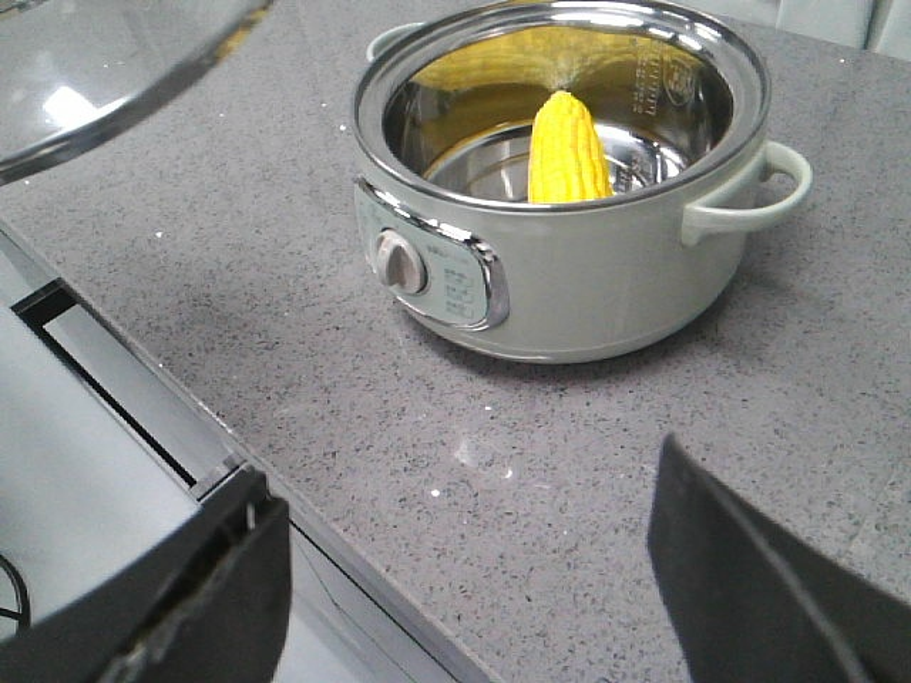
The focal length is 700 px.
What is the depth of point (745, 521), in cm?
9.0
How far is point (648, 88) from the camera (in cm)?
47.7
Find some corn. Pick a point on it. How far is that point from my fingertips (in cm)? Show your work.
Where the fingertips would meet: pixel (469, 517), depth: about 11.7 cm
Corn: pixel (567, 162), depth: about 42.0 cm
Ahead = object depth - fingertip depth = 42.0 - 11.7 = 30.3 cm
Right of the fingertips: about 6.7 cm
Down from the fingertips: about -12.9 cm
Straight-line distance = sqrt(ahead^2 + right^2 + down^2) = sqrt(30.3^2 + 6.7^2 + (-12.9)^2) = 33.6 cm
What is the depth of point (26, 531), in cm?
143.2
